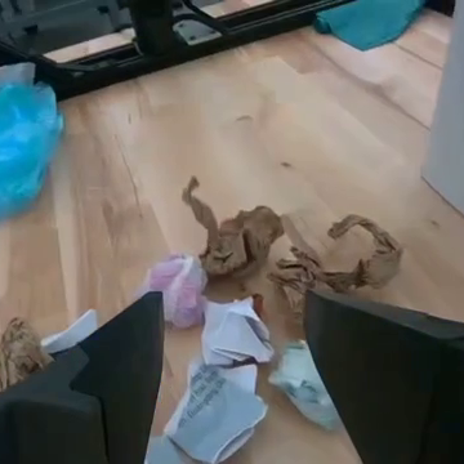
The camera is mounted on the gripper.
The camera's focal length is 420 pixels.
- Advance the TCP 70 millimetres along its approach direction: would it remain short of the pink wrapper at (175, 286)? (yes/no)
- Yes
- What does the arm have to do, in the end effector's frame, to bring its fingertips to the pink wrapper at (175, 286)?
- 23 millimetres left, then 74 millimetres down, then 151 millimetres forward
